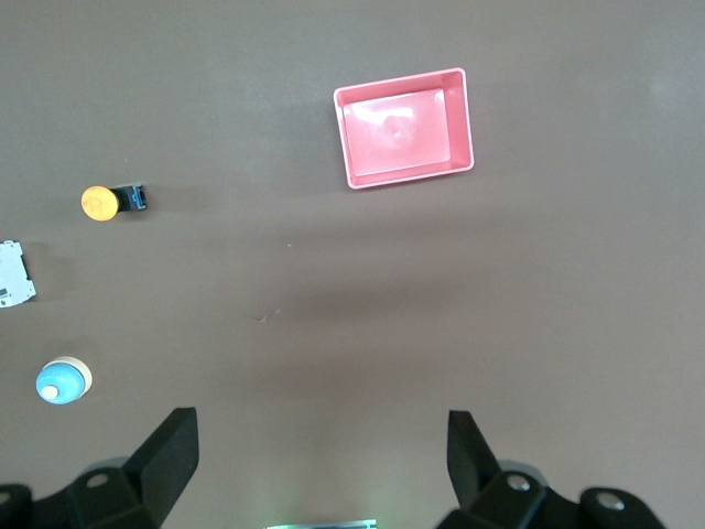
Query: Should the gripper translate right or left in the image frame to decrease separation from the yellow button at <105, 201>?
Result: Left.
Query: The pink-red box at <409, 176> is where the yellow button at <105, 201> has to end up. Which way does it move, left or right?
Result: Right.
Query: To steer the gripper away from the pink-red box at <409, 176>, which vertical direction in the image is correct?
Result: Down.
